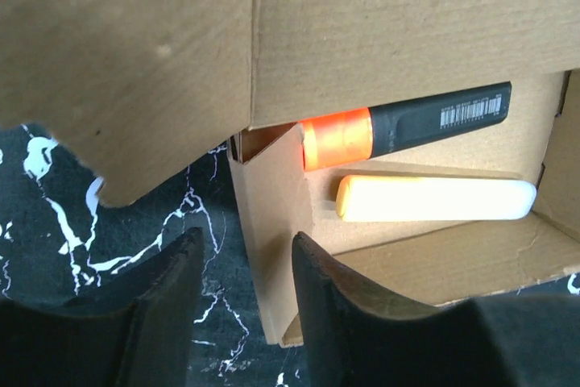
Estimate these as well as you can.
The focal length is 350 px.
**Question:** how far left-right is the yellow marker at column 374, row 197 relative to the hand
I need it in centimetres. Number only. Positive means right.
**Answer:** 6

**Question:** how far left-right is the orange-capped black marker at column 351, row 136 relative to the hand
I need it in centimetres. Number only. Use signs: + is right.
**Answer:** 5

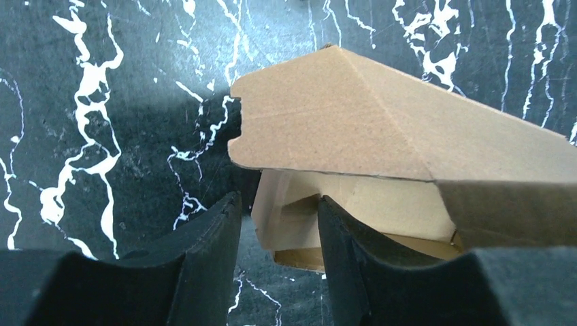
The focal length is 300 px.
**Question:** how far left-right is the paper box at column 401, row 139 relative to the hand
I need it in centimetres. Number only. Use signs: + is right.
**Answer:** 4

